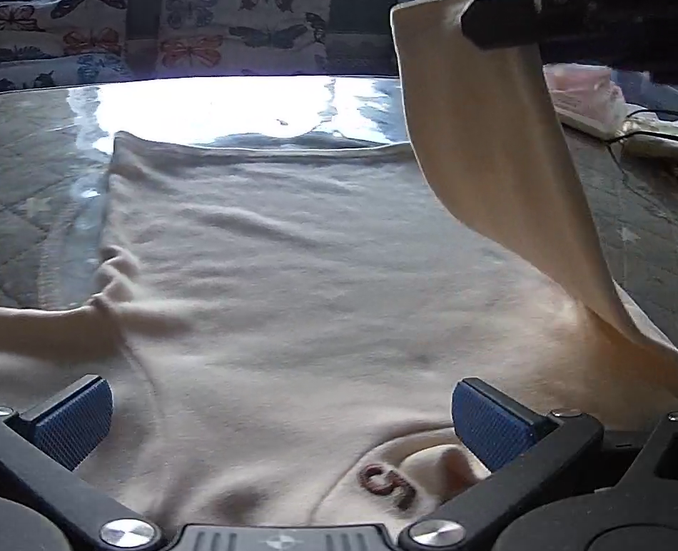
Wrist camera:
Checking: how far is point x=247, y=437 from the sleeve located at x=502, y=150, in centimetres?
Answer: Around 14.7 centimeters.
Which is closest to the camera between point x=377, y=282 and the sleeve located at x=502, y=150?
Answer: The sleeve located at x=502, y=150.
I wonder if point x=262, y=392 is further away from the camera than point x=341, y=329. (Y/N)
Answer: N.
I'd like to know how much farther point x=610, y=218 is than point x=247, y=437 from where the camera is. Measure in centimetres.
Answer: Around 20.7 centimeters.
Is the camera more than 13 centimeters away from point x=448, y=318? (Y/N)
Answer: Y.
